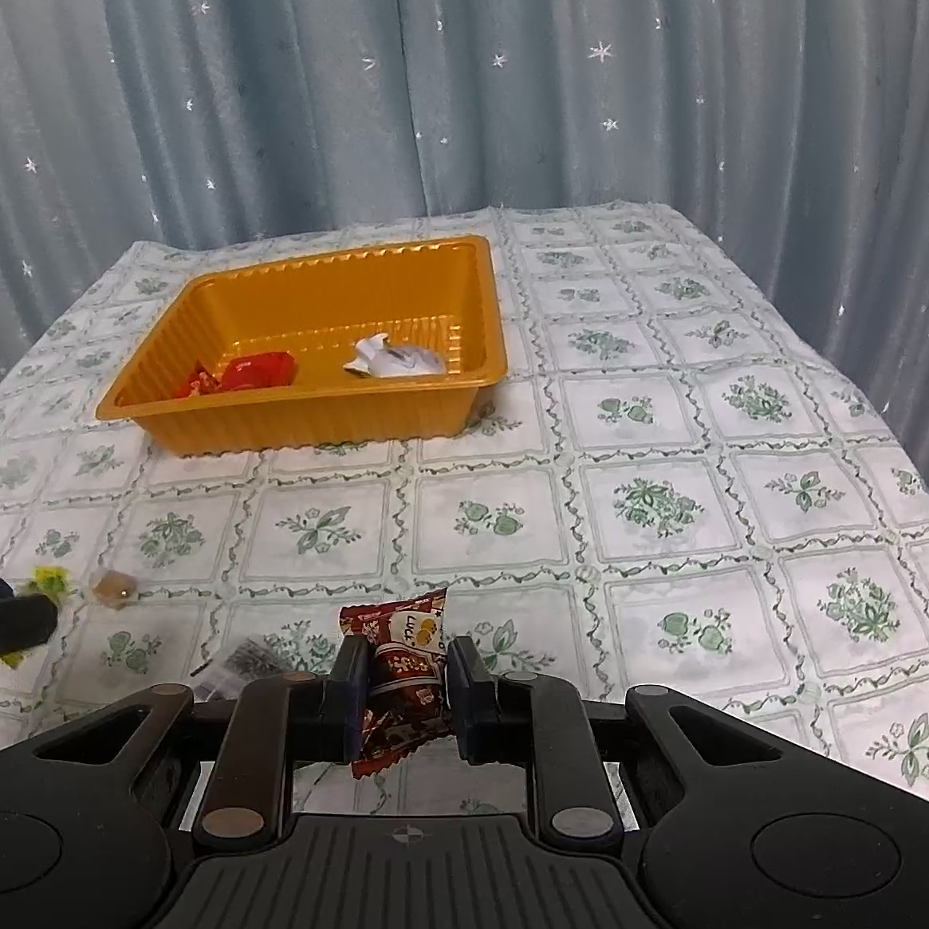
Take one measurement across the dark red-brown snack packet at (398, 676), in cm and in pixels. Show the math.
True size ≈ 3.8 cm
Endpoints: (392, 602), (405, 757)
Size in pixels = √((405 - 392)² + (757 - 602)²) = 156 px
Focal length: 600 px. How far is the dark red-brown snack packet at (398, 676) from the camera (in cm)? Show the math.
Distance = focal length · true size / size in pixels = 600 · 3.8 / 156 = 14.6 cm
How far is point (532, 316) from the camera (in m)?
0.485
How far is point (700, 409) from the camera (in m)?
0.374
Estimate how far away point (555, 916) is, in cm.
4.3
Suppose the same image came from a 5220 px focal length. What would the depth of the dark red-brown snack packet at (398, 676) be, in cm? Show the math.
Distance = focal length · true size / size in pixels = 5220 · 3.8 / 156 = 127.2 cm
